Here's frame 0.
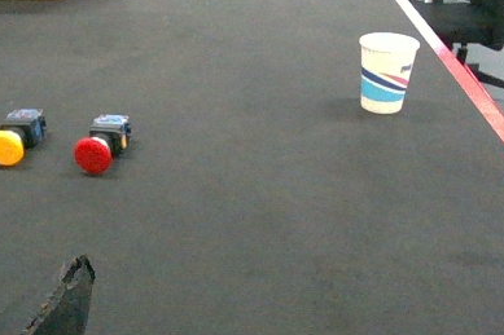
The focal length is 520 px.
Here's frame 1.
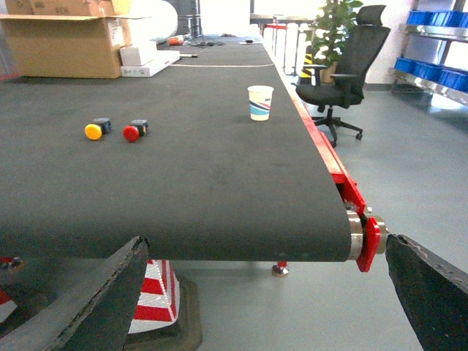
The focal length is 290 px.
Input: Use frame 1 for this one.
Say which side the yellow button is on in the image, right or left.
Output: left
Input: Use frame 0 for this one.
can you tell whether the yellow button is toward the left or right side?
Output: left
